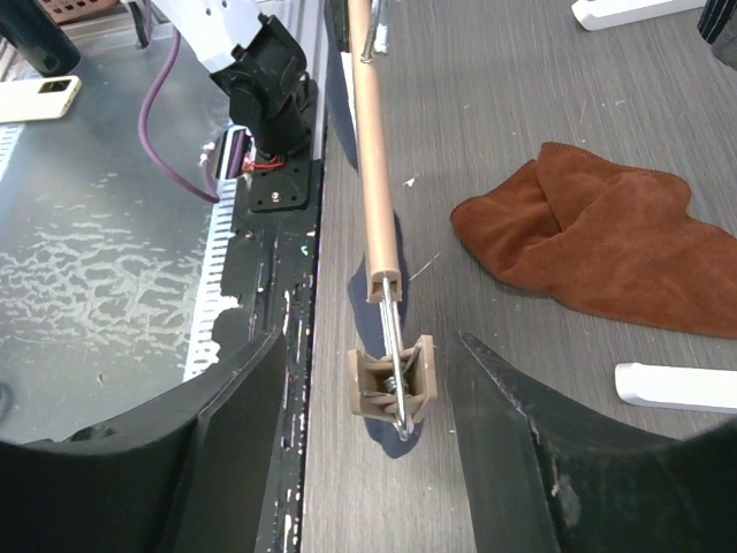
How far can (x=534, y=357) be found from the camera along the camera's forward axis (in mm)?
434

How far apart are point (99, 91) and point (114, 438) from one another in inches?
32.08

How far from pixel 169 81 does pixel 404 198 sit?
0.42 m

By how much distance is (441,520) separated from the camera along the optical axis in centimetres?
39.1

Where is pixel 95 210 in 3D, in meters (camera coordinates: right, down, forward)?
(-0.341, -0.083, 0.623)

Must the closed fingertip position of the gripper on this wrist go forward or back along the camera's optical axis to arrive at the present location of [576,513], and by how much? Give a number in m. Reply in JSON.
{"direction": "back", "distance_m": 0.091}

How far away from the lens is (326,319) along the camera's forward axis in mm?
493

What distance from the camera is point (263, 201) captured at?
56.8 cm

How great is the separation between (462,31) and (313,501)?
1.902 ft

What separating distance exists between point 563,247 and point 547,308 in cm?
6.5

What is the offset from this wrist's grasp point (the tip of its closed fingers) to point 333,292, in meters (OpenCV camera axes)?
(-0.034, -0.004, 0.356)

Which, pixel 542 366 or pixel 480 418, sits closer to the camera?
pixel 480 418

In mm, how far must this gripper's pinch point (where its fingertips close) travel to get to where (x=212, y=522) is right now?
73

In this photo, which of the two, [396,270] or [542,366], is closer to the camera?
[396,270]

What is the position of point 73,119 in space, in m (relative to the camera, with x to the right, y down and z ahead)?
(-0.425, -0.226, 0.719)

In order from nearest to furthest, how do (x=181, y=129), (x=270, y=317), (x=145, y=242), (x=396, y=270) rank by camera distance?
(x=396, y=270) < (x=270, y=317) < (x=145, y=242) < (x=181, y=129)

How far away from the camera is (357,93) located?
0.19 metres

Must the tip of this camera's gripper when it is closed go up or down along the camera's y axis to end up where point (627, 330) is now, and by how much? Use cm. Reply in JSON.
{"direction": "down", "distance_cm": 2.7}

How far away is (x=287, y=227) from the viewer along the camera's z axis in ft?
1.81

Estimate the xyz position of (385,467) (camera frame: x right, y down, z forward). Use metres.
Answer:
(0.014, 0.161, 0.418)

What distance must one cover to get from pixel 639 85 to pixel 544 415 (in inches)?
23.09

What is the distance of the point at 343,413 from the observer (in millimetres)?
446

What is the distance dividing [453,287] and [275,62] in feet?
0.91

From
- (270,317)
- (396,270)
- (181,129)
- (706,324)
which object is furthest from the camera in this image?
(181,129)

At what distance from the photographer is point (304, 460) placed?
1.433ft

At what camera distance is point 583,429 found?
7.5 cm

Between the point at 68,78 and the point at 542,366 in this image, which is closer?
the point at 542,366
